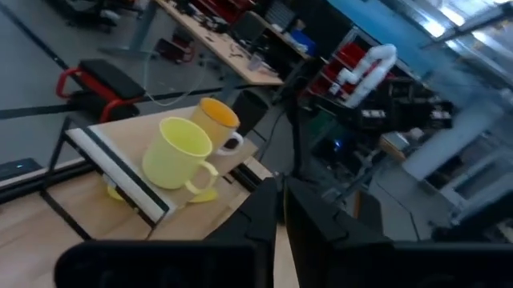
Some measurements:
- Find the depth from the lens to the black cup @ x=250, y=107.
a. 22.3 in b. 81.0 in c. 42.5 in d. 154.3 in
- a. 22.3 in
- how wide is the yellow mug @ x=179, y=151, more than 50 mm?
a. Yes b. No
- a. Yes
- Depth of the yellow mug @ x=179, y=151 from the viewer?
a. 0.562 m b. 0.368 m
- b. 0.368 m
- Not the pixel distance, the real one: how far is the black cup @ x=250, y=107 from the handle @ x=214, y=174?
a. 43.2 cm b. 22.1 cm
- b. 22.1 cm
